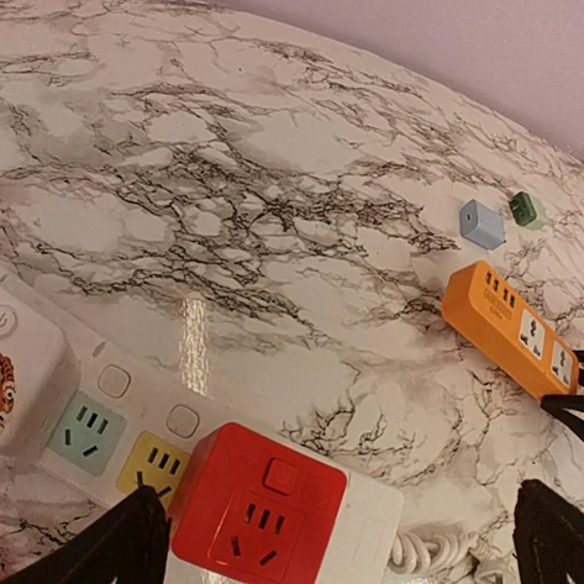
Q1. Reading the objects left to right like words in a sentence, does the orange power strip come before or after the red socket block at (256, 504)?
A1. After

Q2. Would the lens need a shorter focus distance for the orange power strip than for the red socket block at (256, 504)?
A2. No

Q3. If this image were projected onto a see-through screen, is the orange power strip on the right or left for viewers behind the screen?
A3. Left

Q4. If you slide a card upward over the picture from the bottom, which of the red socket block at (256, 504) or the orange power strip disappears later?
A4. The orange power strip

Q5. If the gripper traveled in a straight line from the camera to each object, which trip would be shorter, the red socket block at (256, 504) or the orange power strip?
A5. The red socket block

